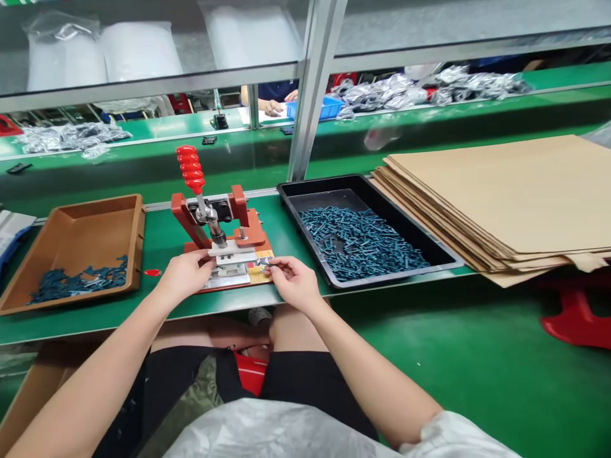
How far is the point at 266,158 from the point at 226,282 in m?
1.015

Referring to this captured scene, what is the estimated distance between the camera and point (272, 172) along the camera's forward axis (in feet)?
3.858

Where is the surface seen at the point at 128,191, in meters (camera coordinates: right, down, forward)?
(-0.917, -0.272, 0.835)

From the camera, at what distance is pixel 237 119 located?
3.379ft

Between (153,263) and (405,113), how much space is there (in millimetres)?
1506

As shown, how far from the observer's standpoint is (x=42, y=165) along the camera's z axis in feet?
1.966

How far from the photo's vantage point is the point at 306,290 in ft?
1.146

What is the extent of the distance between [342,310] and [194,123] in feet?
12.227

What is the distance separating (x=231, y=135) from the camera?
99.5 centimetres

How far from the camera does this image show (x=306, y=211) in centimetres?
56.6

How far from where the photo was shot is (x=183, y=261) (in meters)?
0.286

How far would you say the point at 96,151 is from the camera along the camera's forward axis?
67.7 cm

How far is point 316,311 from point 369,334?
99.8cm

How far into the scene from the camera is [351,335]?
34.8 cm

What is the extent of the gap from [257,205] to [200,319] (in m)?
0.485

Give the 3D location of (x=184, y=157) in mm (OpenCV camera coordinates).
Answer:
(-114, -93, 169)

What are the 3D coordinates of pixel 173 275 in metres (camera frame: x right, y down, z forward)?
(-0.202, 0.099, 0.268)
